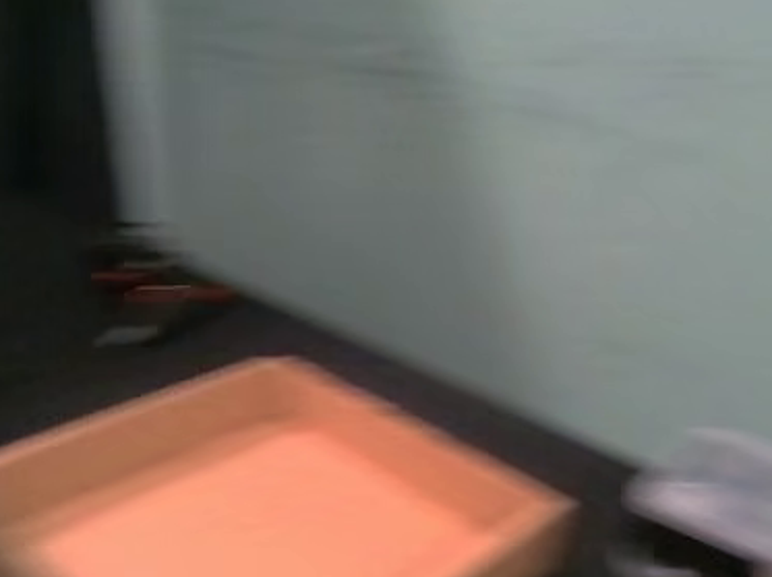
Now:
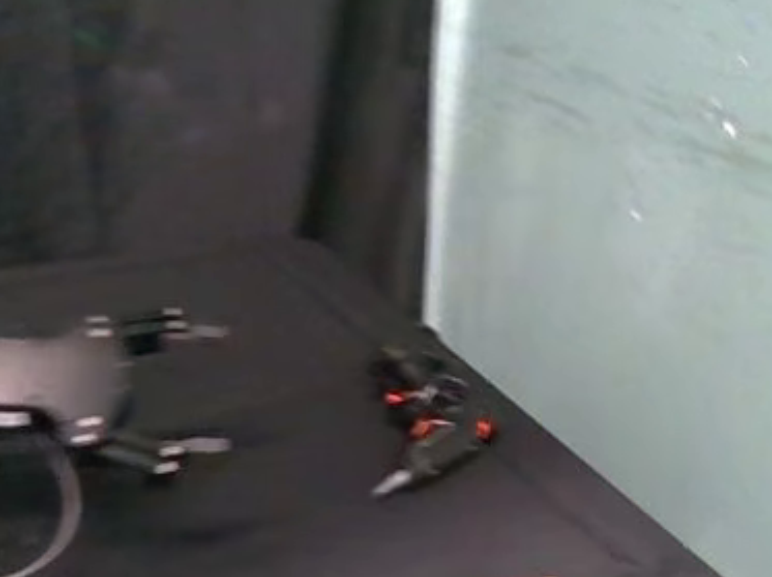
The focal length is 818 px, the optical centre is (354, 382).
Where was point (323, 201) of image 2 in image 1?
[24, 167]
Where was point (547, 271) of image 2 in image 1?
[252, 210]
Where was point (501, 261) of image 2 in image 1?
[210, 211]
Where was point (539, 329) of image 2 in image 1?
[254, 266]
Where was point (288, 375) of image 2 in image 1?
[12, 286]
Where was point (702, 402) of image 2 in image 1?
[399, 290]
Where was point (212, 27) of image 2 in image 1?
out of view
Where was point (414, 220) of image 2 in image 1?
[120, 183]
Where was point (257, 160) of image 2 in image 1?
out of view
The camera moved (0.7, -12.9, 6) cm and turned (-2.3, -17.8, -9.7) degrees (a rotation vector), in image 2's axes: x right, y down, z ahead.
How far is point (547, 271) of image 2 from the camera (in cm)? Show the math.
Same point in image 1: (252, 210)
Lens distortion: small
Without the rotation = (252, 210) rotated by (2.3, 17.8, 9.7) degrees = (542, 179)
Parallax in y = 179 - 271 = -92 px
Pixels from centre = 179 - 382 = -203 px
Depth = (focal length * move down - pixels from centre * move ahead) / parallax = (818 * (-12.9) - (-203) * 6) / (-92) = (-10552.2 - (-1218)) / (-92) = -9334.2 / (-92) = 101.5 cm
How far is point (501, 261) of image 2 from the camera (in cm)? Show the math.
Same point in image 1: (210, 211)
Lens distortion: small
Without the rotation = (210, 211) rotated by (2.3, 17.8, 9.7) degrees = (499, 176)
Parallax in y = 176 - 261 = -85 px
Pixels from centre = 176 - 382 = -206 px
Depth = (focal length * move down - pixels from centre * move ahead) / parallax = (818 * (-12.9) - (-206) * 6) / (-85) = (-10552.2 - (-1236)) / (-85) = -9316.2 / (-85) = 109.6 cm
